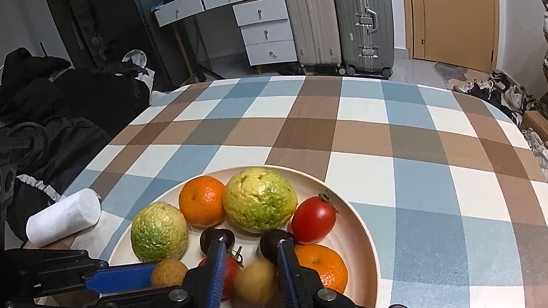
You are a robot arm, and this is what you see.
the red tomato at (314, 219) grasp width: 3.8 centimetres
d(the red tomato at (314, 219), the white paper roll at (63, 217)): 30.0 centimetres
